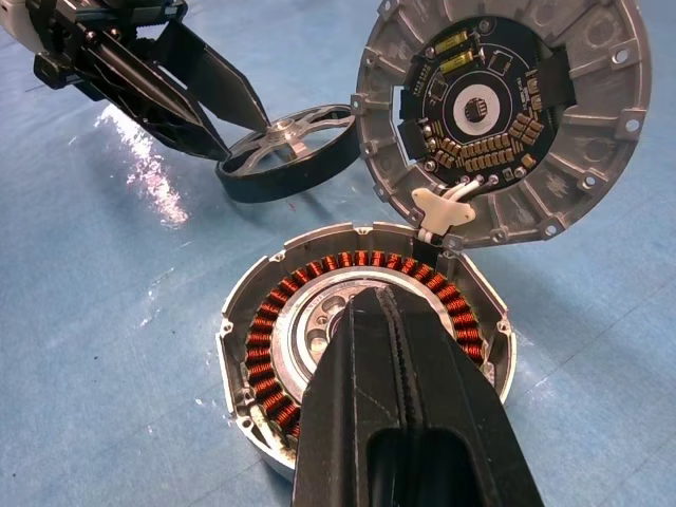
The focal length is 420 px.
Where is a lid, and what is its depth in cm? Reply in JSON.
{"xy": [514, 100], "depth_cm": 13.1}
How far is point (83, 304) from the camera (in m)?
0.201
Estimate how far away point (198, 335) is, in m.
0.183
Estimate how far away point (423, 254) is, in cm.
16.4
